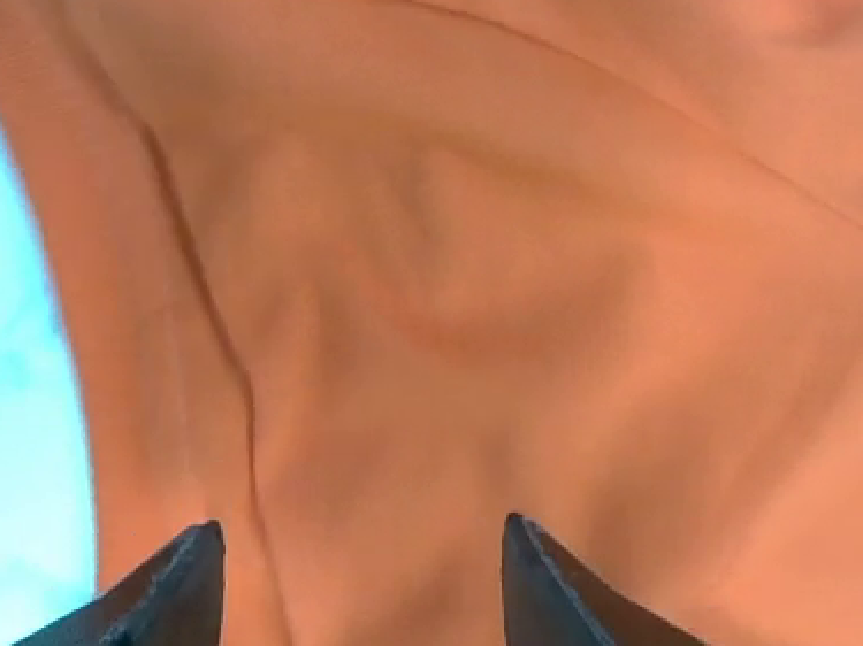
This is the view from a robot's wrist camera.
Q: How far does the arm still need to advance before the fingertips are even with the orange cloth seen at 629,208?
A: 8 centimeters
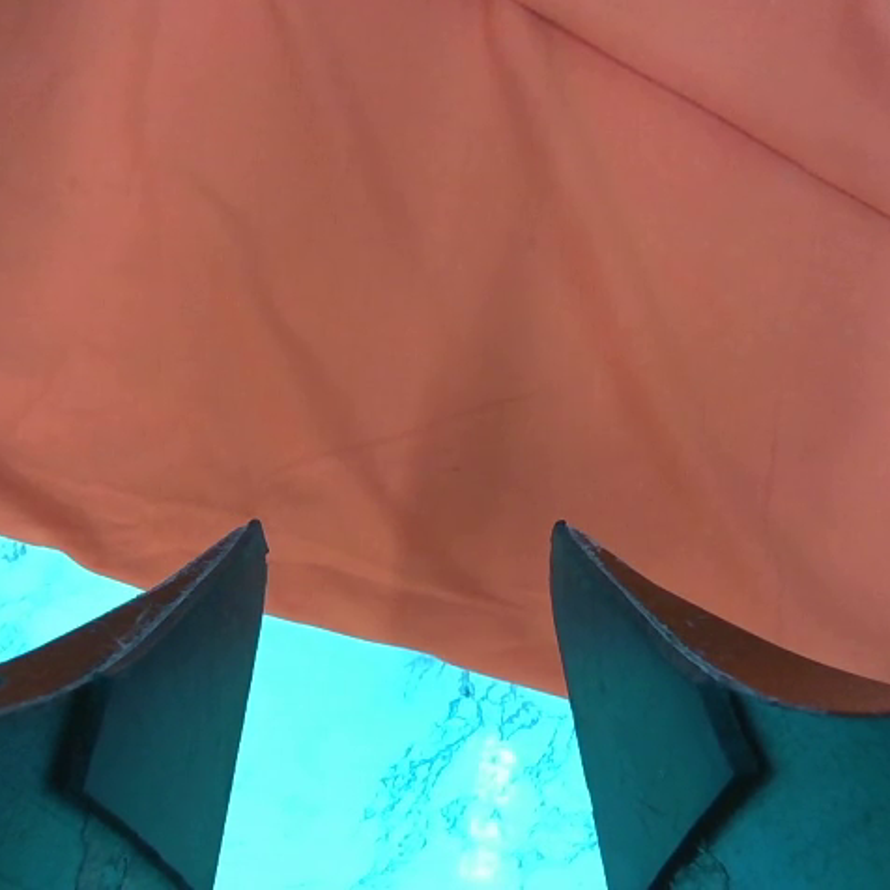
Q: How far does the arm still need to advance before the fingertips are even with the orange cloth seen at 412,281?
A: 11 centimeters
